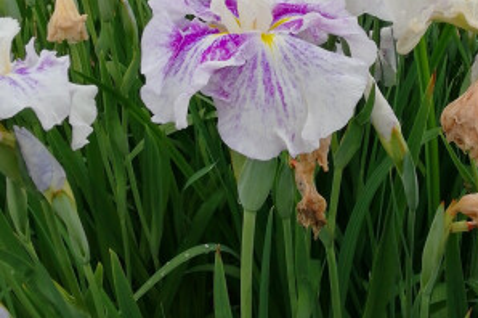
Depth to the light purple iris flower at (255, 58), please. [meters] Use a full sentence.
The camera sees the light purple iris flower at (255, 58) at a depth of 0.681 meters.
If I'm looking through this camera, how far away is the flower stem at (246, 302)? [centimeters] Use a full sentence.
The distance from the camera to the flower stem at (246, 302) is 75.7 centimeters.
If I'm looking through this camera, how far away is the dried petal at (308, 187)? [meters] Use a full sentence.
The dried petal at (308, 187) lies at roughly 0.757 meters from the camera.
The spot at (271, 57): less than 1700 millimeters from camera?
yep
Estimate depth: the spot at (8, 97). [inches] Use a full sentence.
Relative to the camera, the spot at (8, 97) sits at a depth of 29.3 inches.
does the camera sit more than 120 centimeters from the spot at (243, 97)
nope
